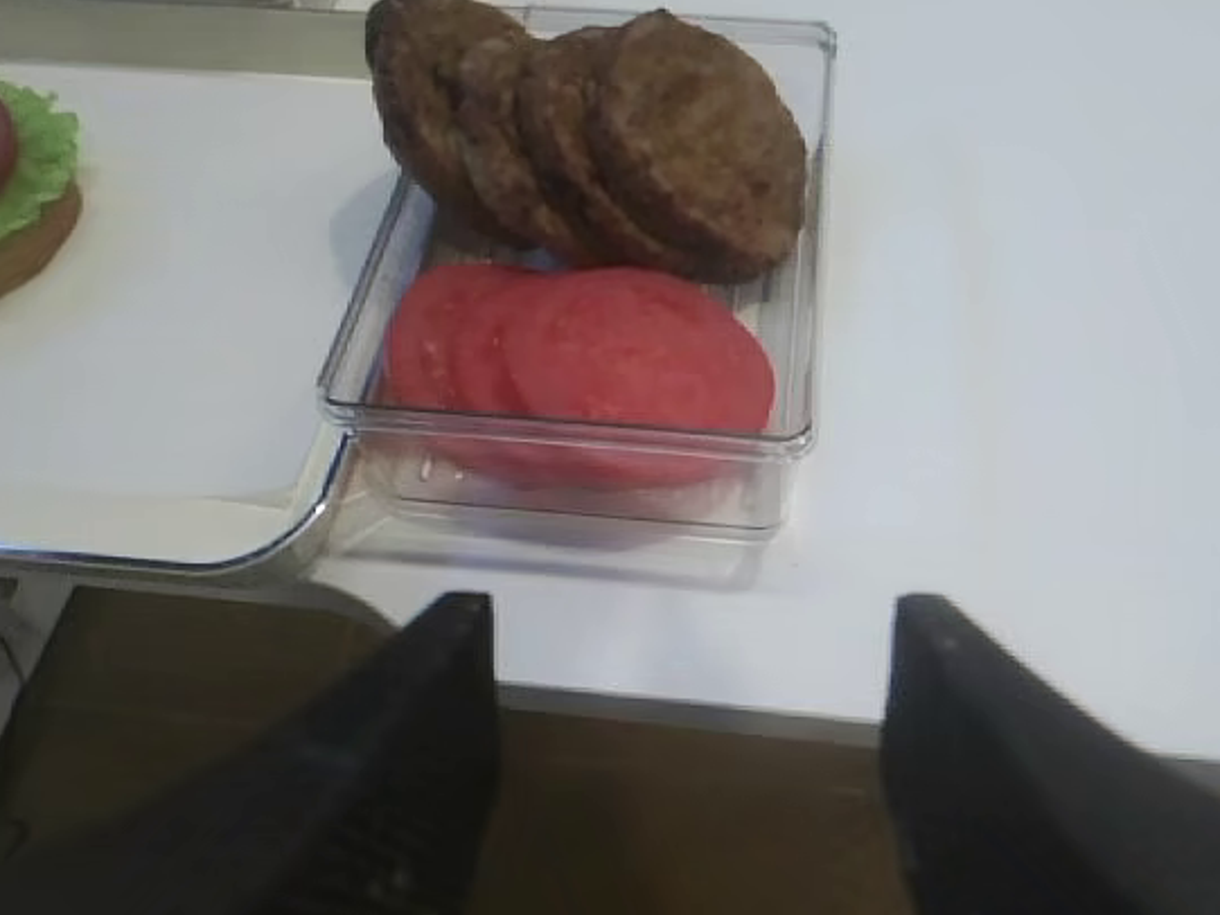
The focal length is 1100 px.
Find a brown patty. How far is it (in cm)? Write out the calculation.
Location: (697, 145)
Opposite edges: (598, 80), (802, 204)
Span in pixels = √((802 − 598)² + (204 − 80)²) = 239 px
True span ≈ 7.9 cm
Depth = focal length × true span ÷ span in pixels = 1100 × 7.9 ÷ 239 = 36.4 cm
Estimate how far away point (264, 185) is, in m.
0.41
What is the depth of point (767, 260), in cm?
35.5
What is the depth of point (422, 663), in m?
0.10
